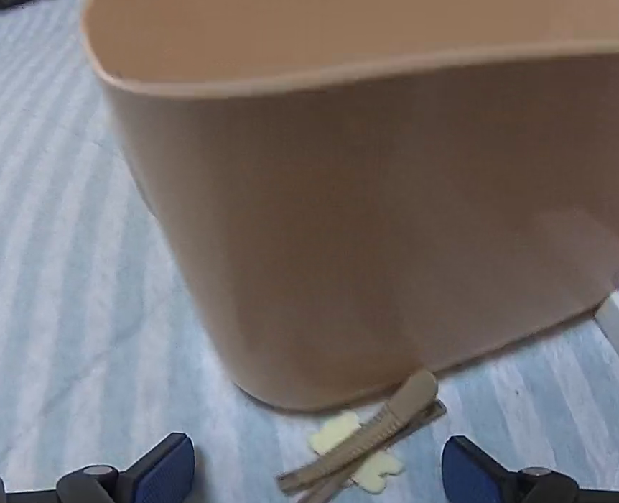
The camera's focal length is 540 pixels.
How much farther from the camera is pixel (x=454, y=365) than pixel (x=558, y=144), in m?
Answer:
0.07
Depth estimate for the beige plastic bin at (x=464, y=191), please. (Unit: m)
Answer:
0.11
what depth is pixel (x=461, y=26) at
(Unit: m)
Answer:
0.30
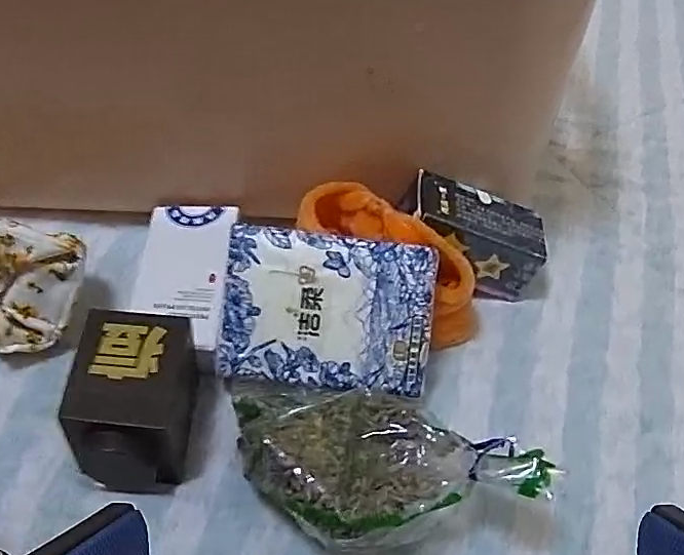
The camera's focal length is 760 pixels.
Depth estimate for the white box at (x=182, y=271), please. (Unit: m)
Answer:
0.25
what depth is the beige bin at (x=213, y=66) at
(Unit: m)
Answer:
0.23
